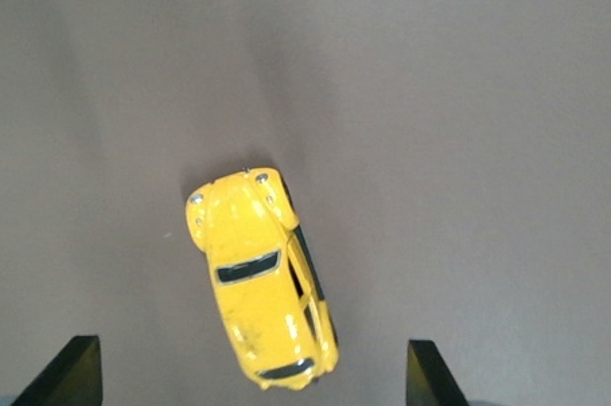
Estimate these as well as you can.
The yellow beetle car near (260, 274): how far in front of the fingers, along the direction the hand points? Measure in metres. Just the number.
0.053

Are the gripper and the yellow beetle car near (260, 274) aligned to within 0.02 m? Reply YES or NO.
YES

